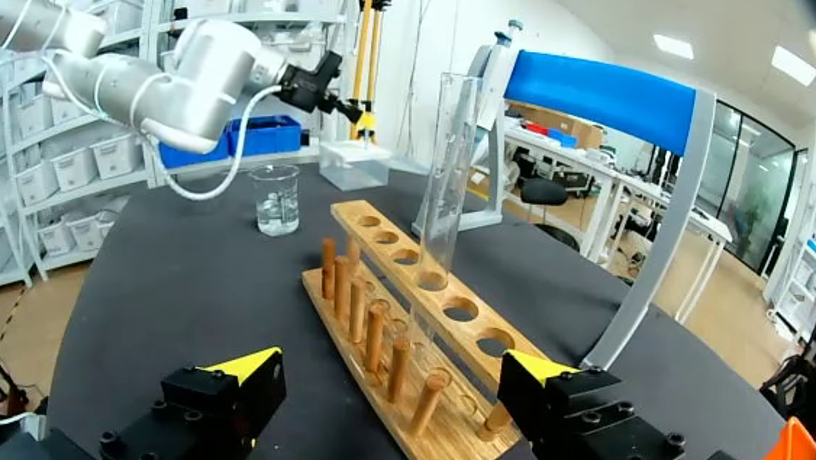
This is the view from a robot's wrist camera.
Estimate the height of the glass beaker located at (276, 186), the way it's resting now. about 8.2 centimetres
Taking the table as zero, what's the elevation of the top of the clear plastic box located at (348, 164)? about 7.1 centimetres
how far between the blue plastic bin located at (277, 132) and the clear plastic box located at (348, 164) about 126.1 centimetres
